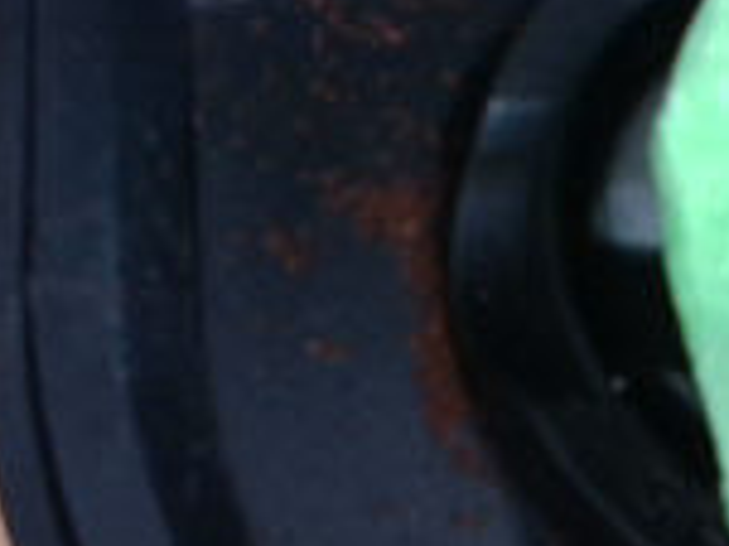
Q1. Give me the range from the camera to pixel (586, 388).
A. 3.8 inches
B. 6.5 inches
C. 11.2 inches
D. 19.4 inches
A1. A

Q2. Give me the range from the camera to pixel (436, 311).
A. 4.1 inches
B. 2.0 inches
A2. A

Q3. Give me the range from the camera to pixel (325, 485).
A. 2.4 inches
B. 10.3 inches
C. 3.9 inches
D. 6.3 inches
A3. C

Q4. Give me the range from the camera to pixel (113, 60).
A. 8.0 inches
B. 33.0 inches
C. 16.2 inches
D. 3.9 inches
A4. D

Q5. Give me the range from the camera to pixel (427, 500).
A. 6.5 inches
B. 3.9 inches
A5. B

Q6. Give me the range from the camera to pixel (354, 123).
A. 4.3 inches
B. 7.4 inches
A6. A

